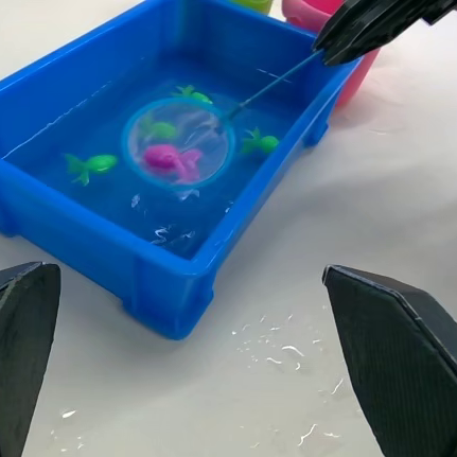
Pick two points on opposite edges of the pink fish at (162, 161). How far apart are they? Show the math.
Physical size ≈ 3.5 cm
Endpoints: (144, 158), (196, 167)
Size in the image = √((196 − 144)² + (167 − 158)²) = 53 px
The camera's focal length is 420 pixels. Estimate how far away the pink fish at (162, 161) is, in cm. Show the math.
Depth = focal length × physical size / size in the image = 420 × 3.5 / 53 = 27.7 cm
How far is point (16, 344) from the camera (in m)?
0.07
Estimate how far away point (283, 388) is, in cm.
24.0
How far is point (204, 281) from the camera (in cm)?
22.0
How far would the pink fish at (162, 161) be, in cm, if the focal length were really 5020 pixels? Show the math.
Depth = focal length × physical size / size in the image = 5020 × 3.5 / 53 = 331.5 cm
